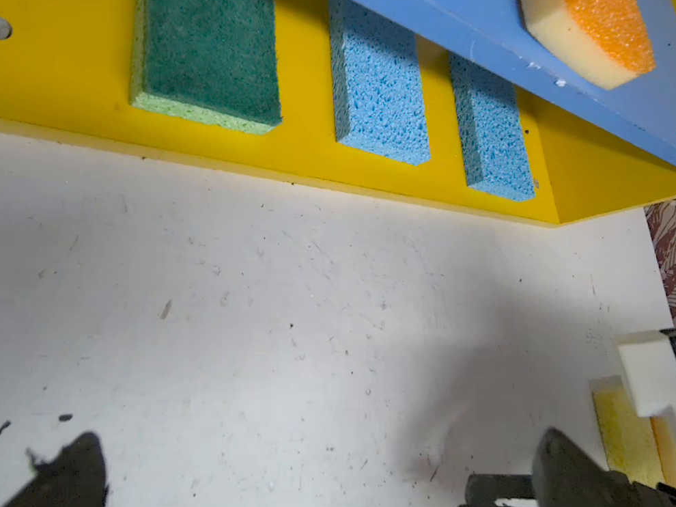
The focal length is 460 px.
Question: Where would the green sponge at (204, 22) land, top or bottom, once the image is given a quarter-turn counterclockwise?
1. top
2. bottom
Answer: 2.

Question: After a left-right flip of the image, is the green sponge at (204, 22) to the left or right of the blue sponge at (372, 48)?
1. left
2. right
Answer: 2.

